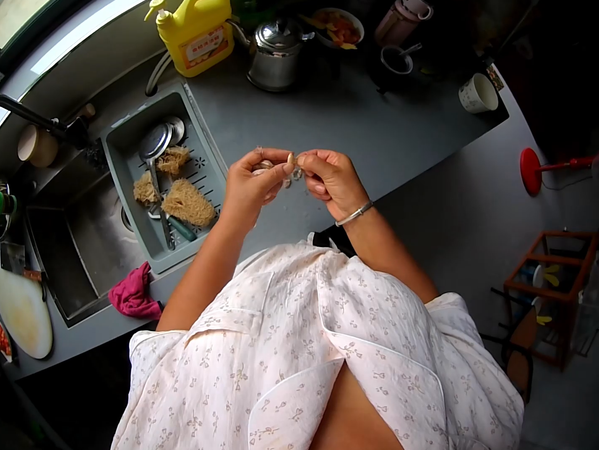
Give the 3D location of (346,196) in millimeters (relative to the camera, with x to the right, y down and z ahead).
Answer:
(62, -37, 338)

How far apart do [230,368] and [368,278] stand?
17.7cm

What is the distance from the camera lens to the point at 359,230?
1.161 feet

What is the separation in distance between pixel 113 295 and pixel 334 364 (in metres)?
0.563

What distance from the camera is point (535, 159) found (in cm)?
163.9

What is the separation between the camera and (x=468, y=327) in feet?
0.886

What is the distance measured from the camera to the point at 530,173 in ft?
5.299

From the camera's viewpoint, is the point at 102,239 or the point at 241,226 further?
the point at 102,239

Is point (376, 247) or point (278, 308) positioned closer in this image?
point (278, 308)

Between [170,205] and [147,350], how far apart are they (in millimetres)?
379

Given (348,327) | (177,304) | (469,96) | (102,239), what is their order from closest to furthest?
(348,327) < (177,304) < (469,96) < (102,239)

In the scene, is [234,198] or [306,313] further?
[234,198]

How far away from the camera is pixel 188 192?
0.559 metres

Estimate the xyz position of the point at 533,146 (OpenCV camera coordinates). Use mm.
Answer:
(2279, -718, 1645)

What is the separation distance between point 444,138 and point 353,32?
0.390 metres

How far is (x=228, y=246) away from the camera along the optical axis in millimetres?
345

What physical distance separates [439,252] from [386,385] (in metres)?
1.758

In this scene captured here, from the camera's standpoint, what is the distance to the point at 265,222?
55.2cm

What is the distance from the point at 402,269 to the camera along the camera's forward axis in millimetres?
346

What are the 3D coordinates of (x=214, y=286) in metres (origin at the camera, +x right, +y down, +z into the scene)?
(-0.117, 0.086, 0.337)

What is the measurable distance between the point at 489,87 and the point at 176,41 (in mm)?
840

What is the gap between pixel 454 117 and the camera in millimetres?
647

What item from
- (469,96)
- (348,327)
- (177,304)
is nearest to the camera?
(348,327)
